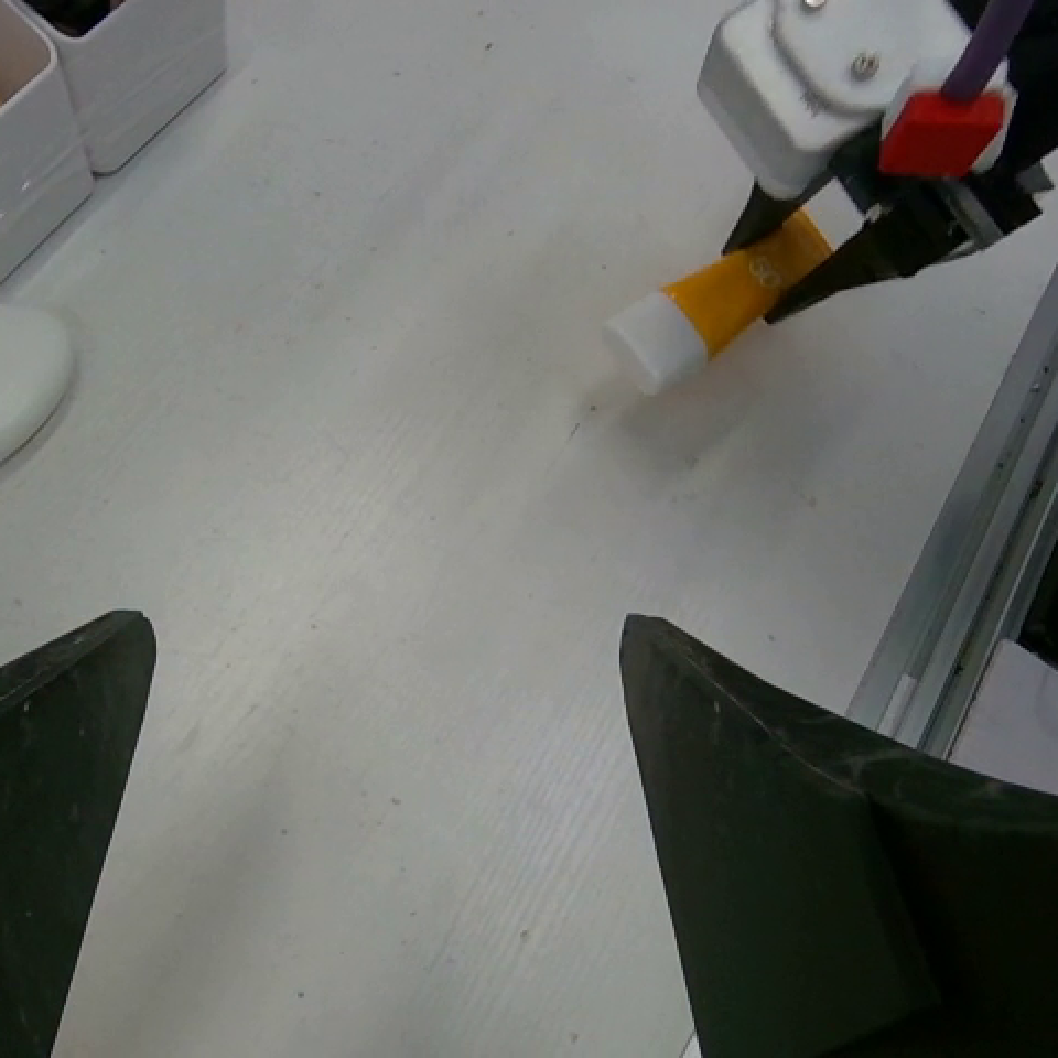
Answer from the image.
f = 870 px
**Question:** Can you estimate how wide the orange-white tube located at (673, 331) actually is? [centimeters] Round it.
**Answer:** 3 cm

